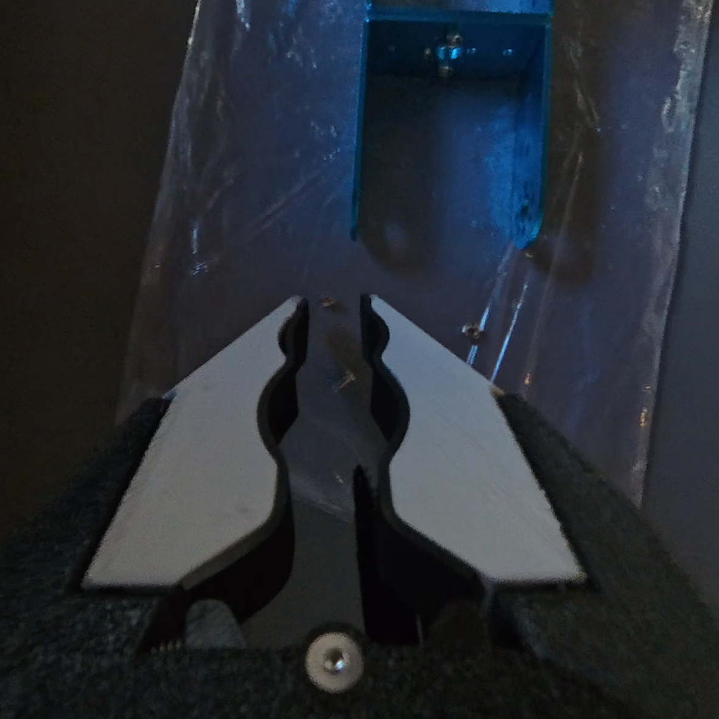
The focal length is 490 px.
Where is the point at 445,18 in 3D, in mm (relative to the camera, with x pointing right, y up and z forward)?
(25, 101, 143)

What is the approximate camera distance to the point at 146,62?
16.8 cm

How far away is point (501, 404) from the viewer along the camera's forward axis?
9.4 centimetres

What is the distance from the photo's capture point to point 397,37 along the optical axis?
15.1cm

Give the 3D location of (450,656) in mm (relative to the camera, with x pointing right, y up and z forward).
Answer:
(9, -31, 53)

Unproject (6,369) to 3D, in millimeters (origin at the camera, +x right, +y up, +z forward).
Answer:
(-121, -3, 161)

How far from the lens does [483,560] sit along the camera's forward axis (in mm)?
67

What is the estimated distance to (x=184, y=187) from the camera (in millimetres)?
166

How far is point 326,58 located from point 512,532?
16.7cm

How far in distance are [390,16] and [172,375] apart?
5.14 inches

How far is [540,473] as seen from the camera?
80 mm

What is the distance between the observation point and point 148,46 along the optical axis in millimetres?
169

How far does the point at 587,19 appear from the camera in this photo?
0.560 feet

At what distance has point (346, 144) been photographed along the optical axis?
0.167 meters
